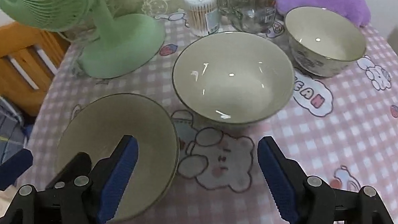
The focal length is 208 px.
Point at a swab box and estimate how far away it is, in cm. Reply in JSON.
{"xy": [200, 10], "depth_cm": 31.7}
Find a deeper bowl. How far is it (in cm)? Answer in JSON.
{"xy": [232, 74], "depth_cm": 25.6}
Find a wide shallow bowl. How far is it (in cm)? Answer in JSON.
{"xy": [111, 120], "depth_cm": 20.1}
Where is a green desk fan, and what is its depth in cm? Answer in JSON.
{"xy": [118, 47], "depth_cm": 33.8}
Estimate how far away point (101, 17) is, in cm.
31.1
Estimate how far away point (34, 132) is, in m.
0.267
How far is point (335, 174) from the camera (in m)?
0.182
